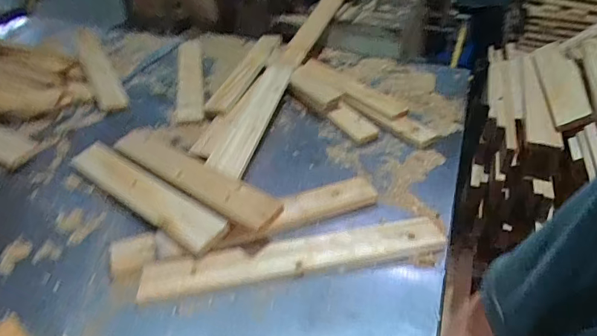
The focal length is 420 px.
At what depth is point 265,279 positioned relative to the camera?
70.8 centimetres

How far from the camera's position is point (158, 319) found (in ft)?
2.152

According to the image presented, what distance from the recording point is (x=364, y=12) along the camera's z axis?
68.21 inches

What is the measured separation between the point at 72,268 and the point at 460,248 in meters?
1.023

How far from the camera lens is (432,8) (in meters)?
2.022

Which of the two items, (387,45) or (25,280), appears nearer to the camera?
(25,280)

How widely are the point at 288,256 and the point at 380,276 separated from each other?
16.1 cm

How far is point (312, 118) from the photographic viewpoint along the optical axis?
116.4cm

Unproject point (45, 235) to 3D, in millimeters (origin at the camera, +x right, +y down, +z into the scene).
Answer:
(-482, 129, 804)

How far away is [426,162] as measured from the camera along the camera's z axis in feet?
3.341

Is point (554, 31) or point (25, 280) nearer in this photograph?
point (25, 280)

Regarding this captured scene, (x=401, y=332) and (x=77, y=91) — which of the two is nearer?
(x=401, y=332)

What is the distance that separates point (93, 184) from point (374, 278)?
2.028 feet

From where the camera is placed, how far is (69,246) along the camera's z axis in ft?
2.573

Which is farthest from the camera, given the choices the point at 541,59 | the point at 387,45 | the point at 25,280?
the point at 387,45

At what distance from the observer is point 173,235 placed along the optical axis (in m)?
0.757

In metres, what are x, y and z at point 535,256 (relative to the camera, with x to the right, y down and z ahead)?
(0.159, 0.059, 0.284)

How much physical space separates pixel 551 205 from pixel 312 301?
2.025 ft

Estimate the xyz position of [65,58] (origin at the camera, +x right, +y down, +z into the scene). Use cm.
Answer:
(-76.0, -35.6, 137.8)

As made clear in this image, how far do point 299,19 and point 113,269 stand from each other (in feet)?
3.935

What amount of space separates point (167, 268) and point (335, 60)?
3.613 feet

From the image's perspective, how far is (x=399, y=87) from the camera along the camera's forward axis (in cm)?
138.4

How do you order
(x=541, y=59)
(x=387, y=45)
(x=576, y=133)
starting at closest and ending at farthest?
(x=576, y=133) < (x=541, y=59) < (x=387, y=45)
